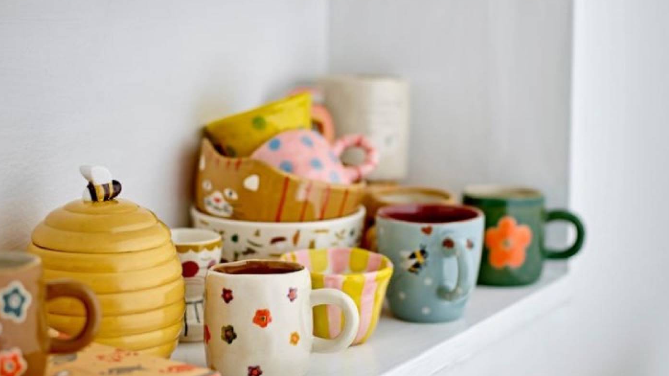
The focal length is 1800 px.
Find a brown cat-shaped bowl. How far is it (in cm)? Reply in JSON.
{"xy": [266, 191], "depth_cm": 159.6}
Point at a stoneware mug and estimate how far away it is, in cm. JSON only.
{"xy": [267, 321], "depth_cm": 138.6}
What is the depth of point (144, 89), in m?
1.582
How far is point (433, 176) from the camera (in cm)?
190.6
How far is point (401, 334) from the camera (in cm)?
157.7
